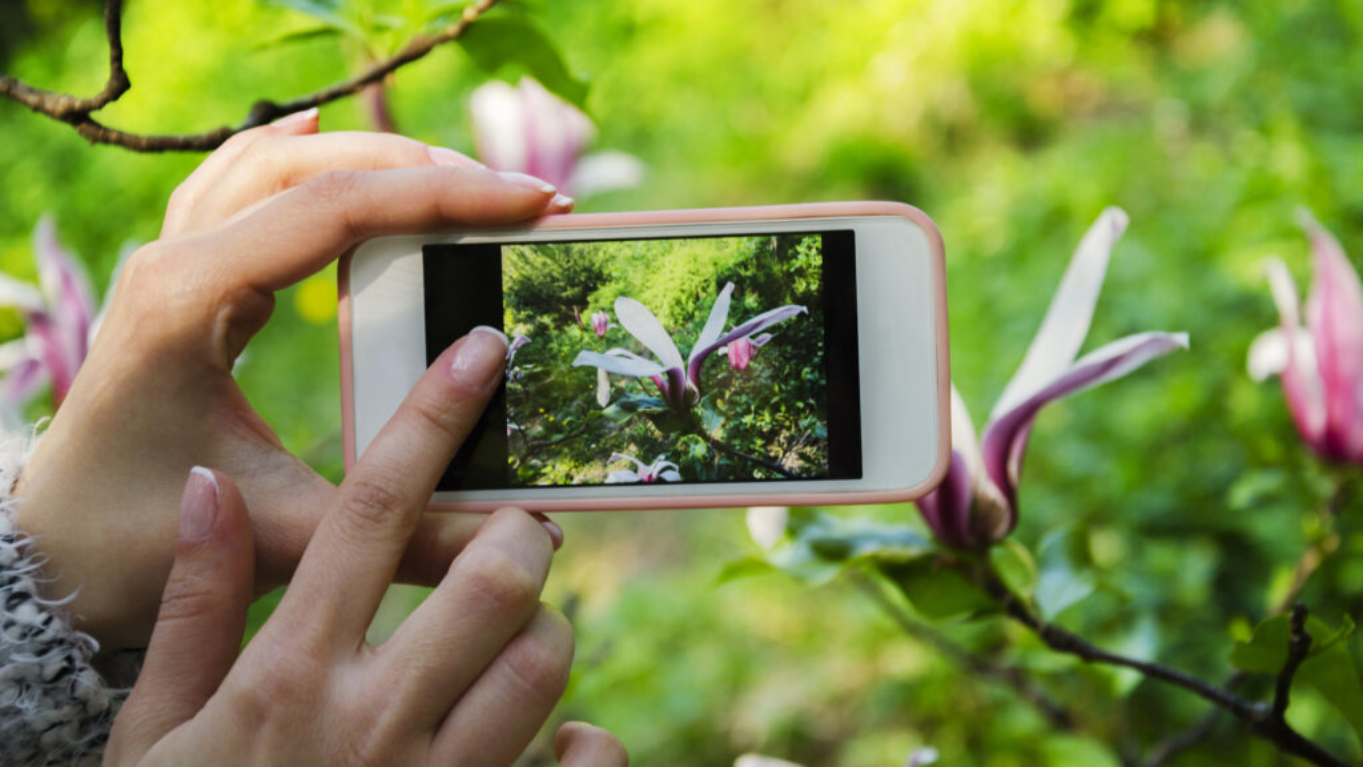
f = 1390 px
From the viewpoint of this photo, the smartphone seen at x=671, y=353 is 29 cm away.
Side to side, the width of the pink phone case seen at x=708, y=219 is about 6 cm.
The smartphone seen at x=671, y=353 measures 6 cm across.
